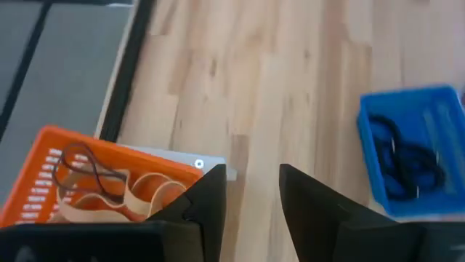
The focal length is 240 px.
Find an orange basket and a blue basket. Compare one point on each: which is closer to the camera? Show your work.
Orange basket: at (31, 206), depth ~ 21.9 cm
Blue basket: at (425, 111), depth ~ 34.2 cm
Compare the depths: 21.9 < 34.2
Closer: orange basket
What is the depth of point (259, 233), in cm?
33.5
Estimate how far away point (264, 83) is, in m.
0.392
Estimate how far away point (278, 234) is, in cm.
33.1
